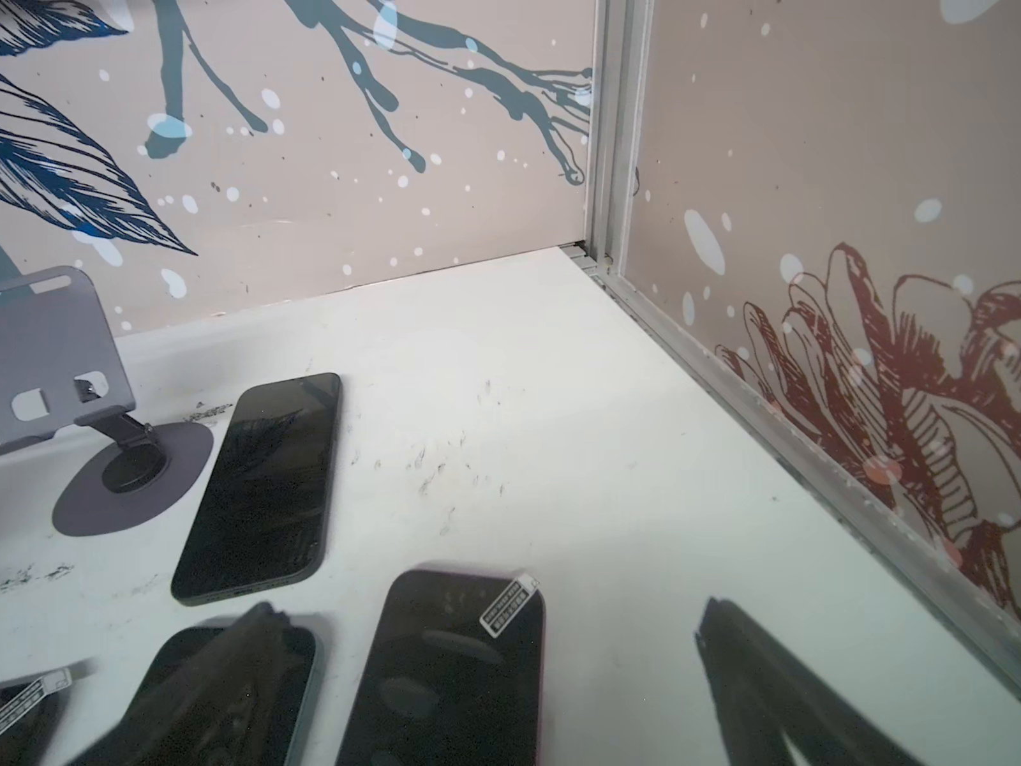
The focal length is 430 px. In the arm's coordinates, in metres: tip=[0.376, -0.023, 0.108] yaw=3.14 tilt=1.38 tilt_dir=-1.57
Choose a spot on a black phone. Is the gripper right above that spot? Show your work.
Black phone: at (295, 687)
Going straight down, the gripper lands at: (502, 756)
Error right in the image ≈ -0.081 m
Error up in the image ≈ 0.022 m
Image right, in the arm's axes = (cos(yaw), sin(yaw)) = (cos(3.14), sin(3.14)) = (-1.000, 0.002)
Image up, in the arm's axes = (-sin(yaw), cos(yaw)) = (-0.002, -1.000)
Move = error right × image right + error up × image up = -0.081 × (-1.000, 0.002) + 0.022 × (-0.002, -1.000) = (0.081, -0.022) m
Goal = tip + move = (0.376, -0.023) + (0.081, -0.022) = (0.457, -0.045) m
Distance to move = √(0.081² + (-0.022)²) = 0.084 m
Lined up (within 0.02 m)? 0.084 ≥ 0.02, so no
